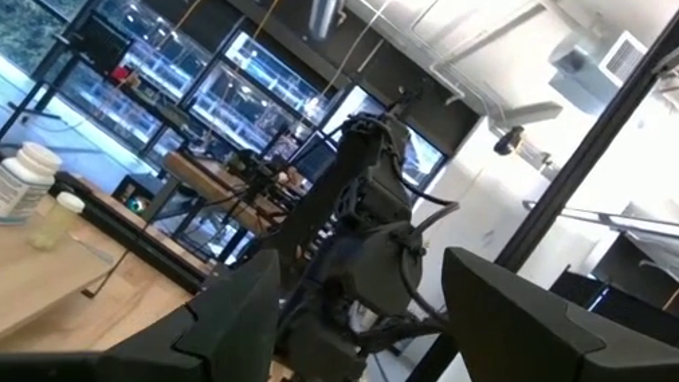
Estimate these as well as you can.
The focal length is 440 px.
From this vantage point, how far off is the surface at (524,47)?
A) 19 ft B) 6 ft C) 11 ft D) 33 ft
C)
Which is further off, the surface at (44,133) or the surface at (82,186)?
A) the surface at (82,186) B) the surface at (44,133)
B)
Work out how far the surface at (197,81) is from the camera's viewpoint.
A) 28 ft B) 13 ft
B)
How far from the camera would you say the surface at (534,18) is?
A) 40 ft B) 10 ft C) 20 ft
B)
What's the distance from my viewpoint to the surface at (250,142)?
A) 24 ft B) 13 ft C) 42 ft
B)
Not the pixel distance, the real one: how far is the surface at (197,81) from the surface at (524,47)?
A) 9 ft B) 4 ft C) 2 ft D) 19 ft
A)
